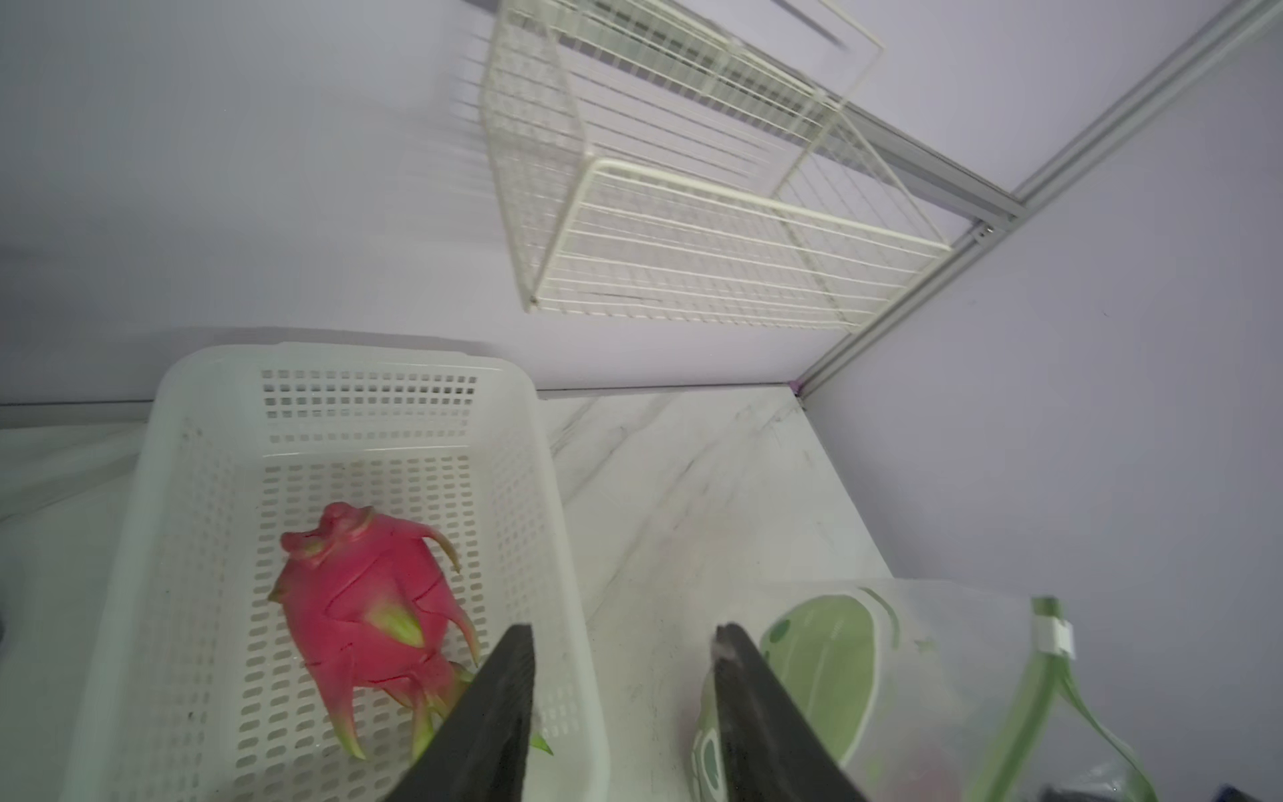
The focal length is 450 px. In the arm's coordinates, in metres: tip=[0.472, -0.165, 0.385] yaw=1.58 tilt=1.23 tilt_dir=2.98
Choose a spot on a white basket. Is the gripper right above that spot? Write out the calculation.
White basket: pixel (291, 427)
Spot straight below the gripper: (420, 769)
Offset right in the picture ≈ -0.175 m
Offset up in the picture ≈ 0.215 m
Picture right, in the arm's axes = (cos(yaw), sin(yaw)) = (cos(1.58), sin(1.58)) = (-0.009, 1.000)
Picture up, in the arm's axes = (-sin(yaw), cos(yaw)) = (-1.000, -0.009)
Move = offset right · picture right + offset up · picture up = -0.175 · (-0.009, 1.000) + 0.215 · (-1.000, -0.009) = (-0.213, -0.177) m
Target = tip + move = (0.472, -0.165) + (-0.213, -0.177) = (0.259, -0.342) m
Distance to move = √((-0.213)² + (-0.177)²) = 0.277 m
Lined up (within 0.02 m)? 0.277 ≥ 0.02, so no
